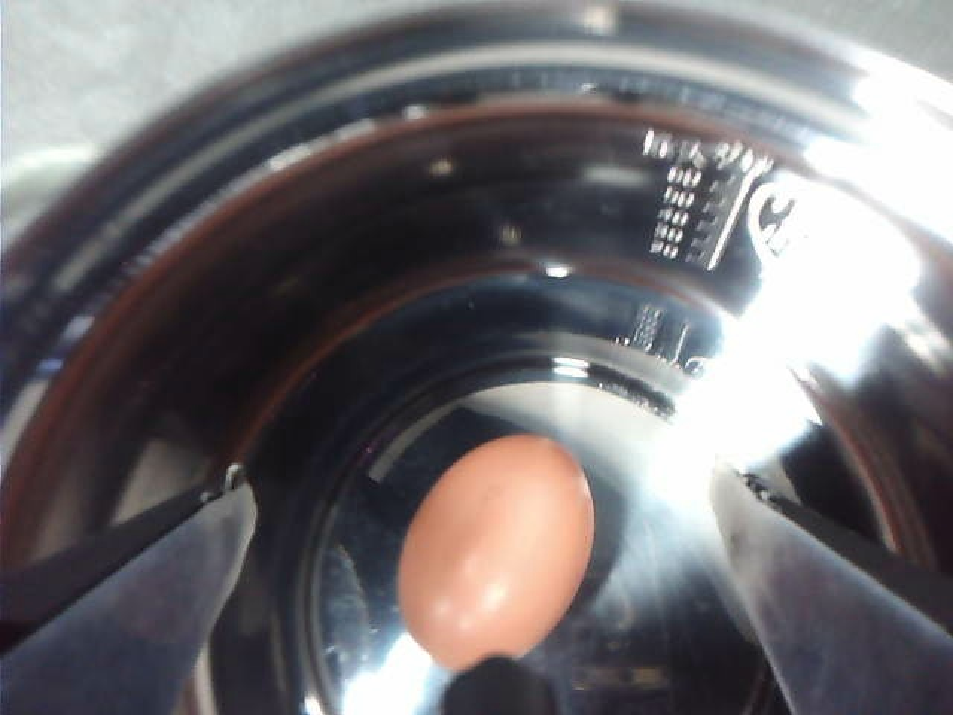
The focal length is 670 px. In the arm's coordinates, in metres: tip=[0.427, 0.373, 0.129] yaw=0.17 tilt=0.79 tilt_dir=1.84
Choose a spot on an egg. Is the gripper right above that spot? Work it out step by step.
Egg: at (496, 547)
Spot straight below the gripper: (494, 503)
Gap right in the picture ≈ 0.000 m
Gap up in the picture ≈ -0.009 m
Picture right, in the arm's axes = (cos(yaw), sin(yaw)) = (cos(0.17), sin(0.17)) = (0.986, 0.169)
Picture up, in the arm's axes = (-sin(yaw), cos(yaw)) = (-0.169, 0.986)
Move = gap right * picture right + gap up * picture up = 0.000 * (0.986, 0.169) + (-0.009) * (-0.169, 0.986) = (0.002, -0.009) m
Goal = tip + move = (0.427, 0.373) + (0.002, -0.009) = (0.429, 0.364) m
Distance to move = sqrt(0.002^2 + (-0.009)^2) = 0.009 m
Lined up (within 0.02 m)? 0.009 < 0.02, so yes
